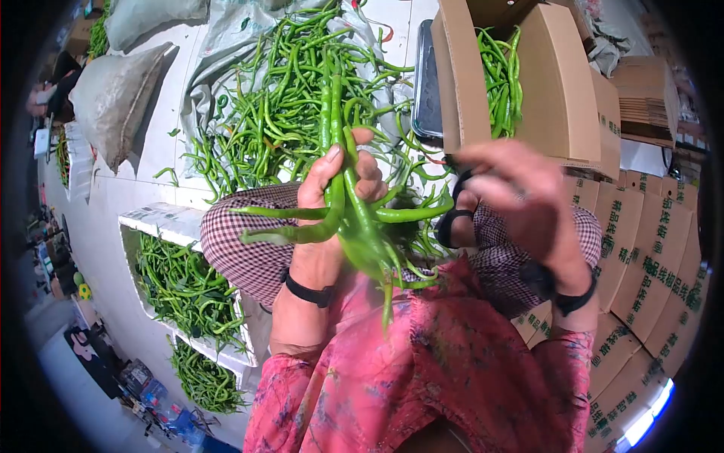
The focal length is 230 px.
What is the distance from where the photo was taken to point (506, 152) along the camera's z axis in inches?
6.02

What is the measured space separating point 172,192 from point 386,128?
2.768 feet

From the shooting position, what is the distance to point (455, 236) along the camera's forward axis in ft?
1.912

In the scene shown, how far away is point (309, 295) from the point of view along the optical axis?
28.1 centimetres

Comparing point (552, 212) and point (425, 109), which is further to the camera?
point (425, 109)

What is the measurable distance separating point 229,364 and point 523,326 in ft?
3.560

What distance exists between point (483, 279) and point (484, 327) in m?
0.123

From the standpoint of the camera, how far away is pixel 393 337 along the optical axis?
0.784 ft

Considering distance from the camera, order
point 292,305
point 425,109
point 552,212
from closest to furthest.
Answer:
point 552,212 < point 292,305 < point 425,109

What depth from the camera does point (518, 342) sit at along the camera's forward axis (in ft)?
0.704

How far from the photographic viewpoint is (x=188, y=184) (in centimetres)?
66.8

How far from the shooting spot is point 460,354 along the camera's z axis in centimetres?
20.8

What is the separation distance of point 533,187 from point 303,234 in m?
0.168

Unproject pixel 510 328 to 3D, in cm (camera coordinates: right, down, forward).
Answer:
(20.3, 15.9, 24.4)

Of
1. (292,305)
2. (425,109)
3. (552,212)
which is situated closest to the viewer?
(552,212)

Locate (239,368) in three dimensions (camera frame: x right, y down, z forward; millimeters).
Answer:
(-438, 546, 595)

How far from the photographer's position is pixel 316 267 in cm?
26.7

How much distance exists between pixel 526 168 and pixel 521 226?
4.8cm

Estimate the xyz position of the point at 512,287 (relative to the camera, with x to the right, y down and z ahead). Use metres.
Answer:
(0.257, 0.127, 0.324)

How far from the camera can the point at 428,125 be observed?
522mm

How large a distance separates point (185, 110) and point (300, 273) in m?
0.710
